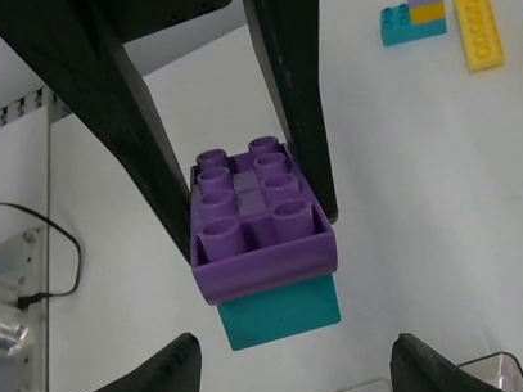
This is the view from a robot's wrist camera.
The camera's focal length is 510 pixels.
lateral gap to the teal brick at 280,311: Left 0.003 m.
